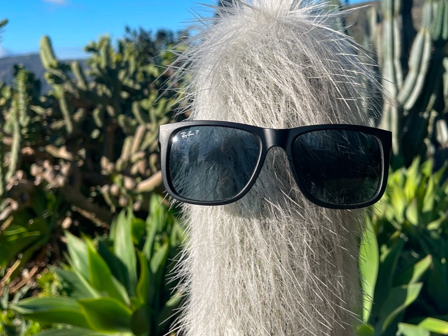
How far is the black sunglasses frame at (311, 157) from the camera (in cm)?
27.2
